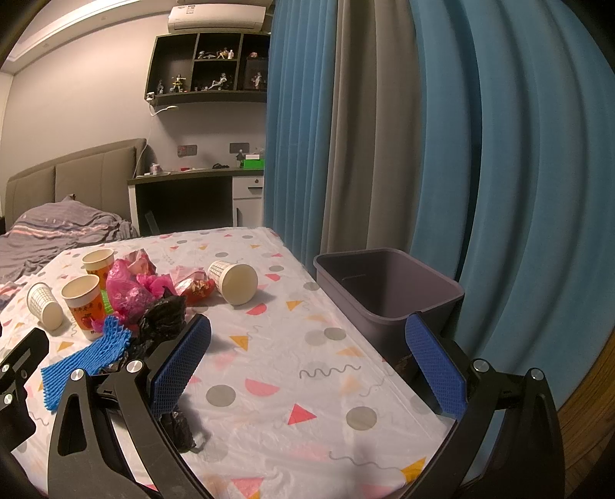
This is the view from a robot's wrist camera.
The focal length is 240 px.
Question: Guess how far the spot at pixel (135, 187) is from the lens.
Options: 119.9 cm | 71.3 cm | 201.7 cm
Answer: 119.9 cm

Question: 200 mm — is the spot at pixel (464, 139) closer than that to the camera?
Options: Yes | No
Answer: No

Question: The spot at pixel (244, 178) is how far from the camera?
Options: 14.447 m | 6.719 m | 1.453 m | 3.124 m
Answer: 1.453 m

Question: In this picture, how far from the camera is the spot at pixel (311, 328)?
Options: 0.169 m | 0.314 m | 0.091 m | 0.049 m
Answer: 0.314 m

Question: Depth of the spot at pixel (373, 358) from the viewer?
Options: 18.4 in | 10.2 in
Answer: 10.2 in

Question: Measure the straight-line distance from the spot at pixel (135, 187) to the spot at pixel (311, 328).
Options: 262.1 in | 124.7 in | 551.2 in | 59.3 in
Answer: 59.3 in

